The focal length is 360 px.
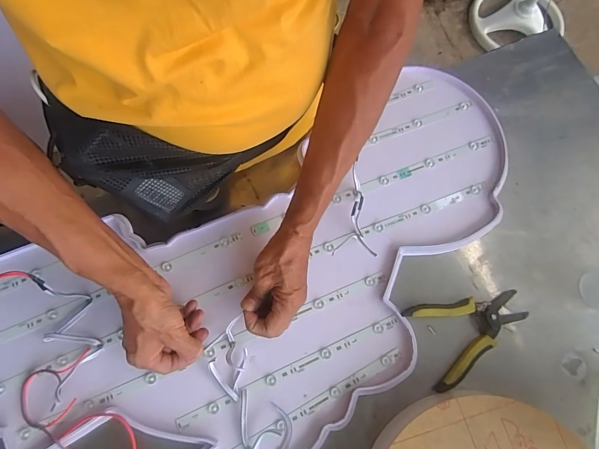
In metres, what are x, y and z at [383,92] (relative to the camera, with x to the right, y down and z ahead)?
(0.083, -0.130, 0.359)

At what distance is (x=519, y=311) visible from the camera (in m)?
0.488

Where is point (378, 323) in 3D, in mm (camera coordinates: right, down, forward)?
(106, 133, 472)

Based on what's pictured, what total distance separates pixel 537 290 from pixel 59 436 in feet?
2.102

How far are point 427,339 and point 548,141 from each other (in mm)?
380

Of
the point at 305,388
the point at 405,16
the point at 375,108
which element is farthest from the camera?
the point at 305,388

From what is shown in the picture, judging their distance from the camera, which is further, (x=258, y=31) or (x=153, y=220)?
(x=153, y=220)

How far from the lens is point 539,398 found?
45.6cm

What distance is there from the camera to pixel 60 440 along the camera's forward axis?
1.341ft

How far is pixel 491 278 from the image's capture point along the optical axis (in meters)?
0.501

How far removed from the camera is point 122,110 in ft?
1.042

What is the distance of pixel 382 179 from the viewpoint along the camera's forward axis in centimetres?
53.5

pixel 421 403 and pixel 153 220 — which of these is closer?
pixel 421 403

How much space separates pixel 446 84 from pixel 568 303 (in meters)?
0.374

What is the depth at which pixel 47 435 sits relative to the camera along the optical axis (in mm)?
414

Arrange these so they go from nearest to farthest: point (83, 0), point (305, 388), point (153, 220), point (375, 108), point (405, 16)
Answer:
point (83, 0)
point (405, 16)
point (375, 108)
point (305, 388)
point (153, 220)

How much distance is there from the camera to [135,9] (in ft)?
0.800

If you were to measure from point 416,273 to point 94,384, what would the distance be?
45.2cm

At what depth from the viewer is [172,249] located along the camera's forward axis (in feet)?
1.611

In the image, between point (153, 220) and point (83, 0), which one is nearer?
point (83, 0)

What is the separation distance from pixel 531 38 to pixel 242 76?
1.914ft

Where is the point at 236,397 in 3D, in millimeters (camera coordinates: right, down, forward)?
(-78, 217, 437)

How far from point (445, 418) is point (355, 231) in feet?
0.824
